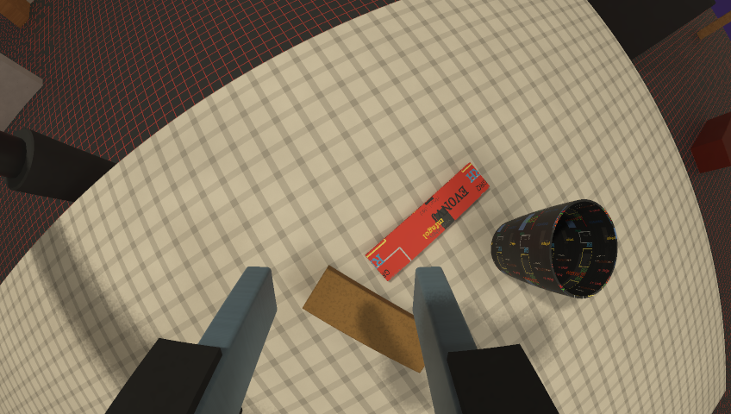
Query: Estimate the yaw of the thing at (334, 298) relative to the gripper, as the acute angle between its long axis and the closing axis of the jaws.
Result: 32°
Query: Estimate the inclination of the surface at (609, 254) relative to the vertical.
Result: 1°
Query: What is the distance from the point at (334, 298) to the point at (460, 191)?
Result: 157mm
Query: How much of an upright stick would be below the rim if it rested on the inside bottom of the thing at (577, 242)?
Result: 112mm
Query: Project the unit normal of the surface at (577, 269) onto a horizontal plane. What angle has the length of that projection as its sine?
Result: 87°
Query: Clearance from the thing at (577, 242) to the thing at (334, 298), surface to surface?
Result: 84mm
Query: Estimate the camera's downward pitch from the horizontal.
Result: 83°
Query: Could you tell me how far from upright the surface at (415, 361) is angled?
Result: 90°
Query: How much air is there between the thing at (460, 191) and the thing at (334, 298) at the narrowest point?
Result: 16mm
